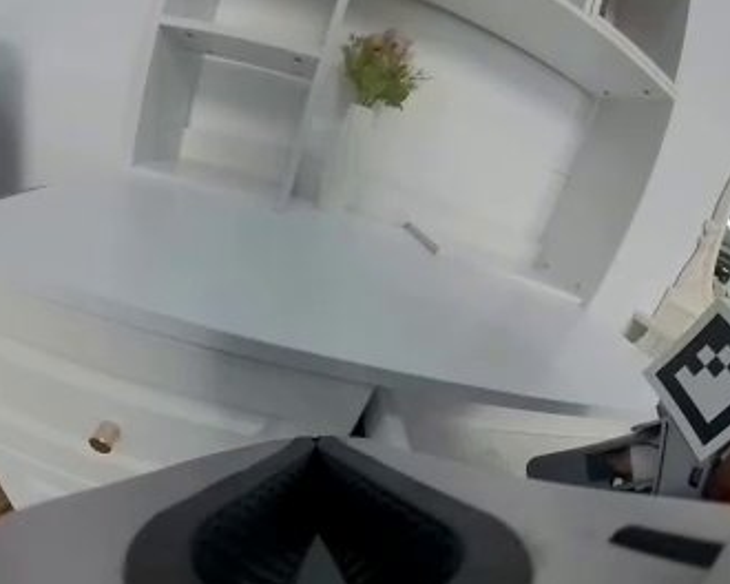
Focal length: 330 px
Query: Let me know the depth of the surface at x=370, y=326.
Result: 0.27 m
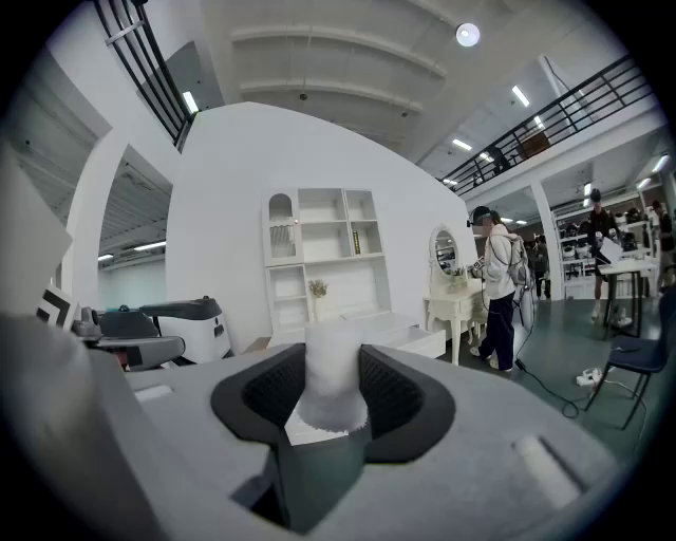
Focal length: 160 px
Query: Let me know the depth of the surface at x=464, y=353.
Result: 1.56 m
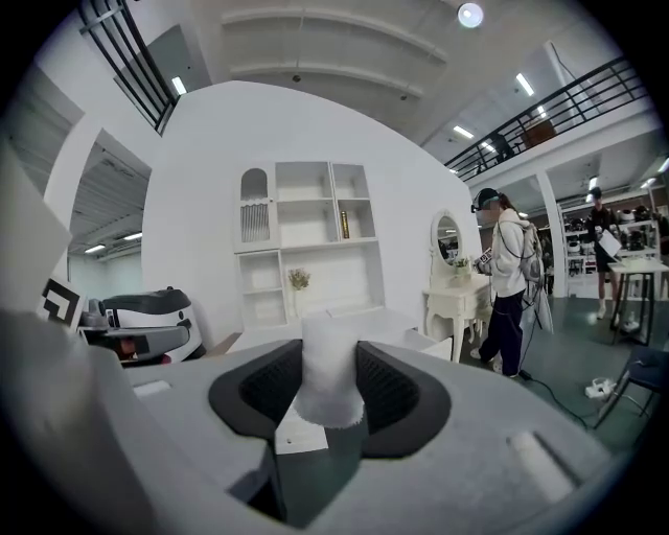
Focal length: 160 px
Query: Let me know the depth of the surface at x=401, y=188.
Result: 1.46 m
